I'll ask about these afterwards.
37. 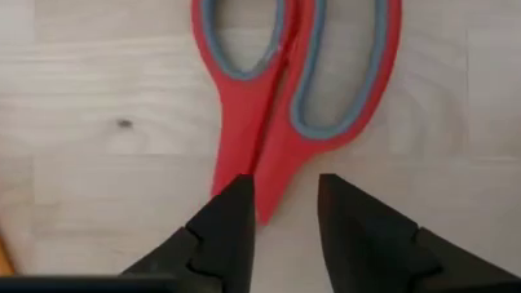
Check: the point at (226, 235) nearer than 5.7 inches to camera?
yes
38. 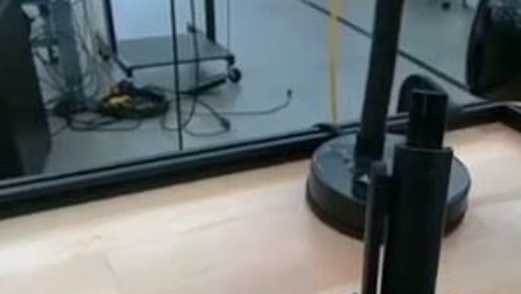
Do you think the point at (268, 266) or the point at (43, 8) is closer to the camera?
the point at (268, 266)
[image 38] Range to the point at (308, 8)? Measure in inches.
173.7 inches
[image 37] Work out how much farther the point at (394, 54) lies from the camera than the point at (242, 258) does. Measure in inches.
2.4 inches
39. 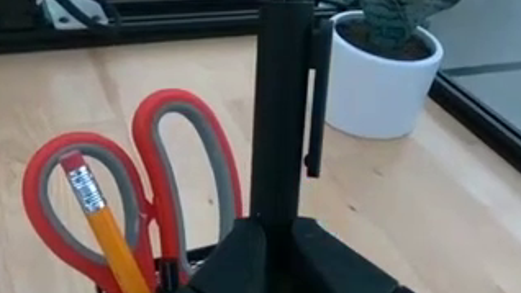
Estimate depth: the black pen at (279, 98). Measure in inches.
3.8 inches
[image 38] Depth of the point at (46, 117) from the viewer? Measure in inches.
93.9 inches
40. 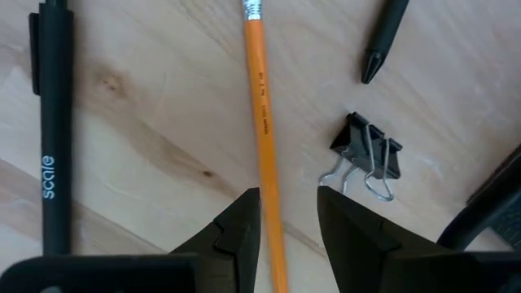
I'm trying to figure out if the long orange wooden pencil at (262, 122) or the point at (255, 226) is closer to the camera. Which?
the point at (255, 226)
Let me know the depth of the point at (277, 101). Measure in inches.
4.7 inches
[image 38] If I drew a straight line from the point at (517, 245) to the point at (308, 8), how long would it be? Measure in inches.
164.5 inches
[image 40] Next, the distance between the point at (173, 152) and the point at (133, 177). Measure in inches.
0.8 inches
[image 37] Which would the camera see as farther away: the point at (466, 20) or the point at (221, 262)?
the point at (466, 20)
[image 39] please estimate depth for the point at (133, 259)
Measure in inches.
6.7 inches
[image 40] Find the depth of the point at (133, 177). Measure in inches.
4.7 inches
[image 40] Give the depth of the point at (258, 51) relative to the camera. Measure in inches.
4.4 inches
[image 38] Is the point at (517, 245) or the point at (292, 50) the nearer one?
the point at (517, 245)
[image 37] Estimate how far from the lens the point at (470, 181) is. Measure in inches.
5.7 inches
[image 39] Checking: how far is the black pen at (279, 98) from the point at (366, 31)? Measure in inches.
15.2 inches
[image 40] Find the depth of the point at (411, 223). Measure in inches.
5.9 inches
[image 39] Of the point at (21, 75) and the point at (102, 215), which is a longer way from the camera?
the point at (21, 75)
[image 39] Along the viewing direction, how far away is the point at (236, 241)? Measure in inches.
3.6 inches
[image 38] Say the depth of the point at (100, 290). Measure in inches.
13.7 inches
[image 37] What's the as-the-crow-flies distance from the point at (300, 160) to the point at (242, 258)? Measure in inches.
2.9 inches
